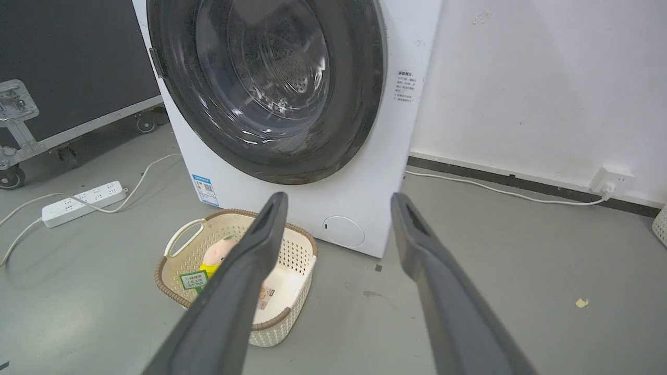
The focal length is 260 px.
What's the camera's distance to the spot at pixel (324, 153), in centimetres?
Somewhere near 48.3 cm.

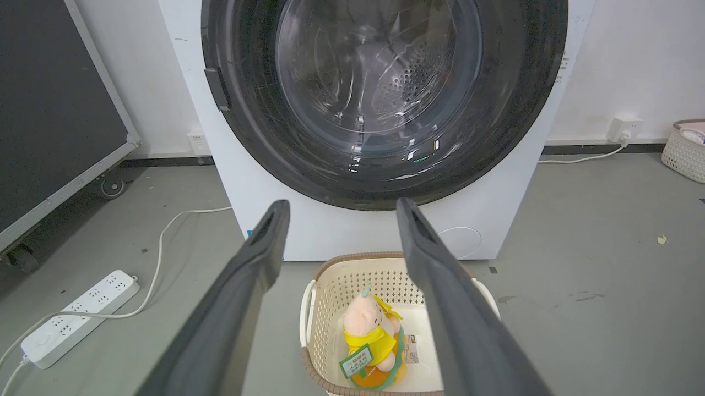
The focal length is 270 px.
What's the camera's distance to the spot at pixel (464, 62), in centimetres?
Somewhere near 41.2 cm.

